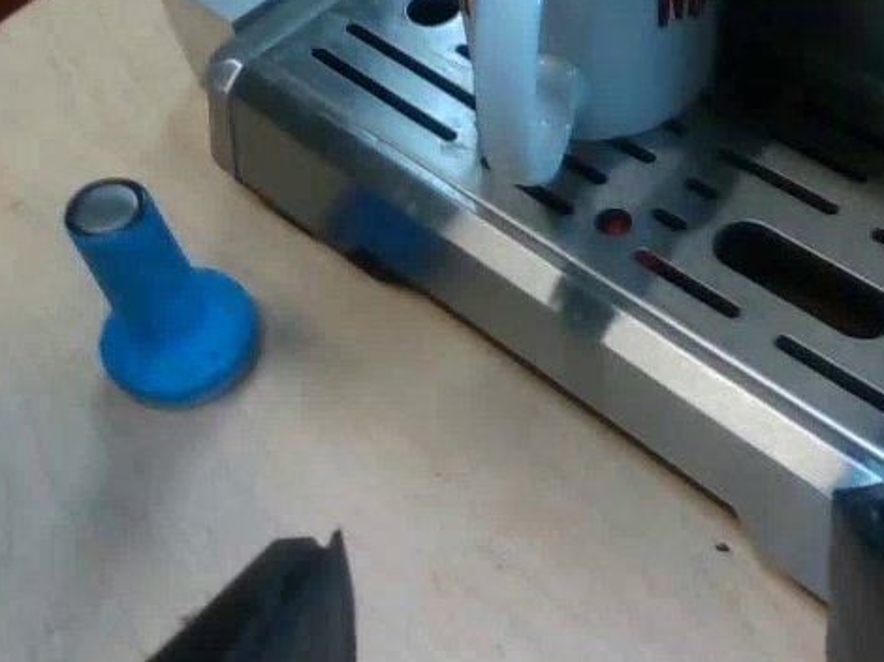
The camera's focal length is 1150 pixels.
Would lifting the blue tamper straight up in the picture leave it on the left side of the image?
A) yes
B) no
=> A
If the robot shifts sideways to the camera's right, does it go toward or away from the blue tamper?
A) toward
B) away from
=> B
